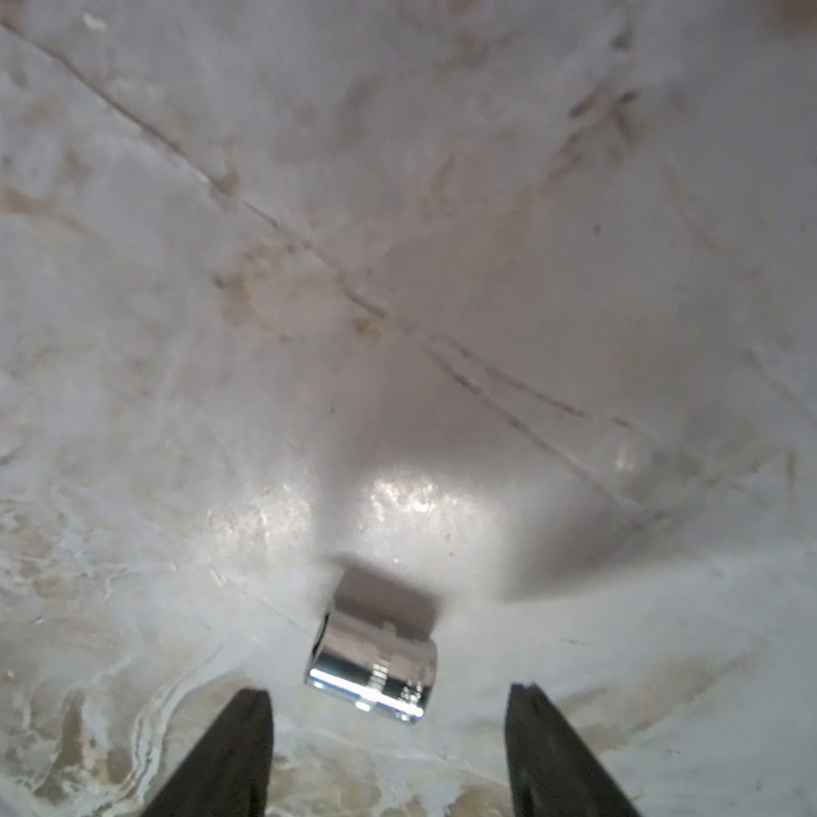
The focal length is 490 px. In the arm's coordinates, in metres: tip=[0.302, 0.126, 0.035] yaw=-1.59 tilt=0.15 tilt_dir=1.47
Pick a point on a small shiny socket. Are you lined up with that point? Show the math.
Small shiny socket: at (369, 665)
Where the gripper would land: (400, 676)
Error right in the picture ≈ -0.007 m
Error up in the picture ≈ 0.003 m
Picture right, in the arm's axes = (cos(yaw), sin(yaw)) = (cos(-1.59), sin(-1.59)) = (-0.019, -1.000)
Picture up, in the arm's axes = (-sin(yaw), cos(yaw)) = (1.000, -0.019)
Move = error right × picture right + error up × picture up = -0.007 × (-0.019, -1.000) + 0.003 × (1.000, -0.019) = (0.003, 0.007) m
New position = tip + move = (0.302, 0.126) + (0.003, 0.007) = (0.305, 0.133) m
Length of the move = √(0.003² + 0.007²) = 0.008 m
Lined up (within 0.02 m)? 0.008 < 0.02, so yes
